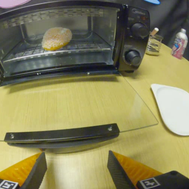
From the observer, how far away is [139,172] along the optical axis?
0.271 ft

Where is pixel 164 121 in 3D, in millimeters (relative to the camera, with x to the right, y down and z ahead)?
(127, 50, 189)

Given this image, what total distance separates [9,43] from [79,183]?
350mm

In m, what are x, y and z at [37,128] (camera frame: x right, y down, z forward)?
(-0.086, 0.058, 0.163)

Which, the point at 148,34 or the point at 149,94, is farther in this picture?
the point at 149,94

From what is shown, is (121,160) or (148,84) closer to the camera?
(121,160)

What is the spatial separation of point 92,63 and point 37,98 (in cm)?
13.5

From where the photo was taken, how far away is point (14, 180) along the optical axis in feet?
0.184

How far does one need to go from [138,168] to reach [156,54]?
1.703 feet

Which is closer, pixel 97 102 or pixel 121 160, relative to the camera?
pixel 121 160

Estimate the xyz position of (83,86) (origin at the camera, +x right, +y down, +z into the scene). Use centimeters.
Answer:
(-2.2, -1.9, 24.9)

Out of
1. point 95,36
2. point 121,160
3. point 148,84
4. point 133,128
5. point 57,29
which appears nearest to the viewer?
point 121,160

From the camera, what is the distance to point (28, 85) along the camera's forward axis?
0.236 meters

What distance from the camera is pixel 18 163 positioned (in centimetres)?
8.4

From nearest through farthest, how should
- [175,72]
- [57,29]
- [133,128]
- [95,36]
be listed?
[133,128] → [57,29] → [95,36] → [175,72]

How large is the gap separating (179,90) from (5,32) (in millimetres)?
449

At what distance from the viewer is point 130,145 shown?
0.523 feet

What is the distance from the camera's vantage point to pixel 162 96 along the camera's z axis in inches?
9.60

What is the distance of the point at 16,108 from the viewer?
0.187 metres

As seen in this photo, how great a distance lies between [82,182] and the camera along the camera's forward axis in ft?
0.366

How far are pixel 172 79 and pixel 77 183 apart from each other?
1.294 feet

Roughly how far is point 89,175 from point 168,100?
0.745 ft

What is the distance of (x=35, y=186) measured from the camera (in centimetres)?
6.8
